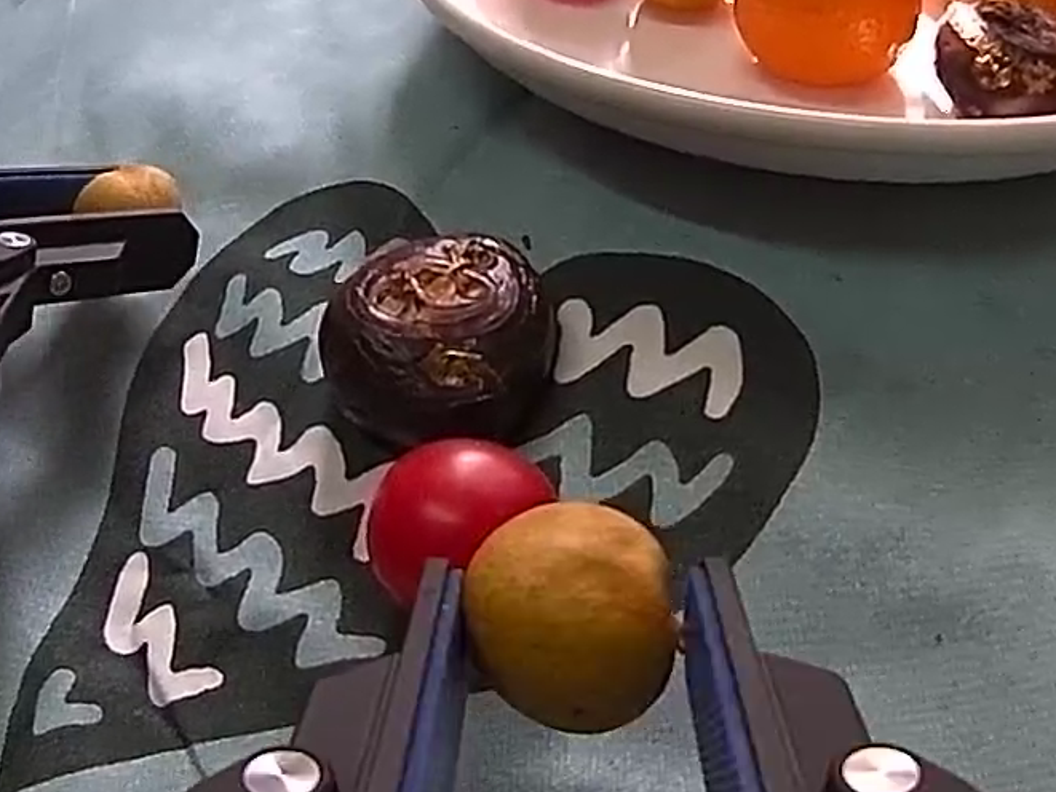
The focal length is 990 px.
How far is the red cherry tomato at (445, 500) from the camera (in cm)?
15.4
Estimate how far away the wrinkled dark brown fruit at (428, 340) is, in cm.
18.5
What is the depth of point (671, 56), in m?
0.25
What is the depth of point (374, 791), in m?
0.07
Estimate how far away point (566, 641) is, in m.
0.11
